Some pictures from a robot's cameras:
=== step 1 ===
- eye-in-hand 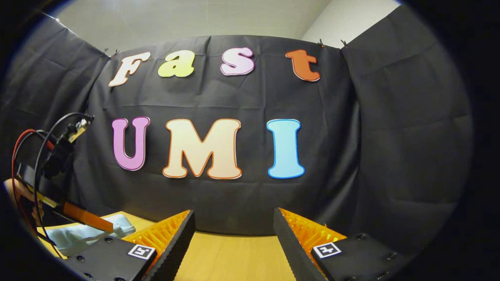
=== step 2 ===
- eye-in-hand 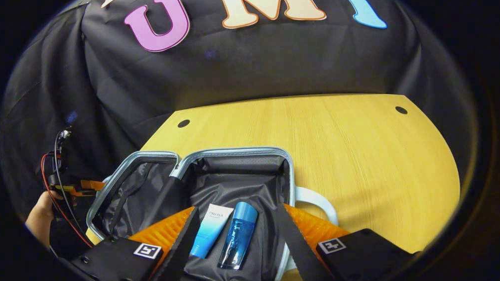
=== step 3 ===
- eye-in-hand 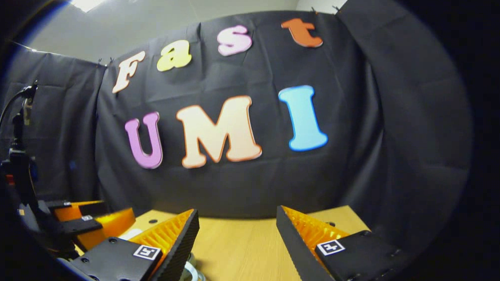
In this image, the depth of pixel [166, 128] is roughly 739 millimetres.
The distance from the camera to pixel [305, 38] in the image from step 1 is 1914 millimetres.
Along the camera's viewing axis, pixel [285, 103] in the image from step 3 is 724 millimetres out.
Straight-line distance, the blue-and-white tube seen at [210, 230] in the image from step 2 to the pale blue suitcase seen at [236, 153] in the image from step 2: 188 millimetres.
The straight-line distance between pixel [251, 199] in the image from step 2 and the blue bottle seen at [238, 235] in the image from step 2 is 91 millimetres.
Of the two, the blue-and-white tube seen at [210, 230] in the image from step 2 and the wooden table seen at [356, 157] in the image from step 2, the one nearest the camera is the blue-and-white tube.
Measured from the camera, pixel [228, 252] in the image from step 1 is 526 millimetres away.
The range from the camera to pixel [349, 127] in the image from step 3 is 677 millimetres.
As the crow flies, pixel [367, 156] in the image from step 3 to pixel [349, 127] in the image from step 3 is 224 millimetres.
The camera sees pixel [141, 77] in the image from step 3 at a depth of 779 millimetres.
